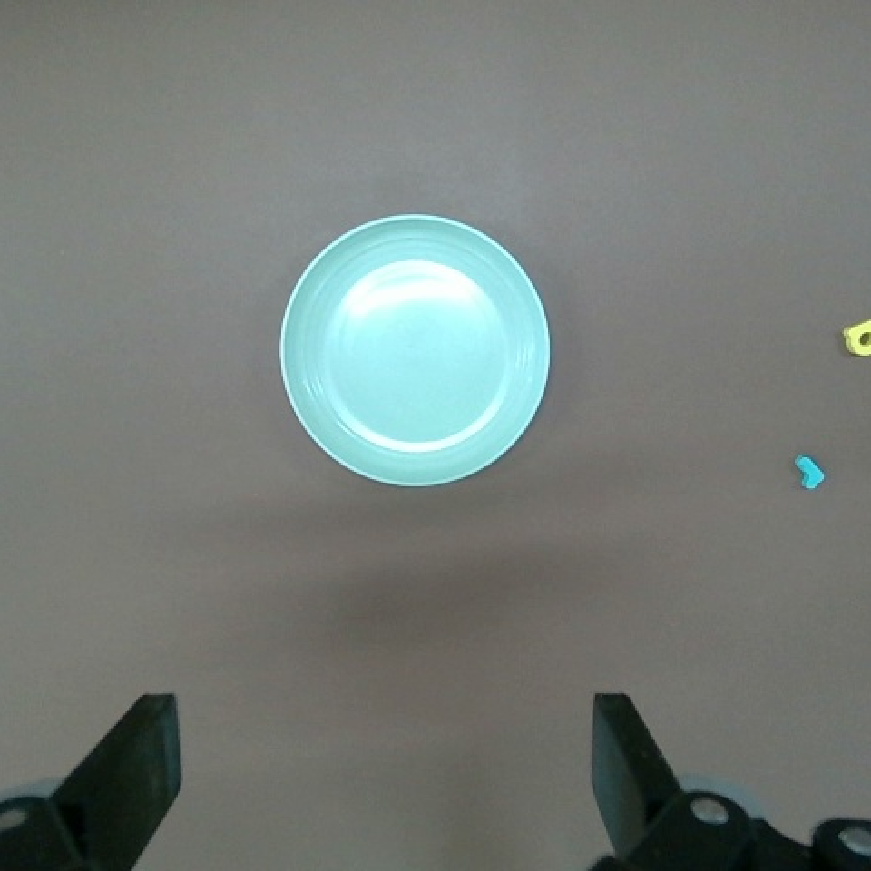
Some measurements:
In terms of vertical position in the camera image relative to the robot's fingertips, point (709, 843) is further down.
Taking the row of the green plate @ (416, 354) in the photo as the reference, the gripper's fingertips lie below it.
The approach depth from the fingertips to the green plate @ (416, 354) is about 14.9in.
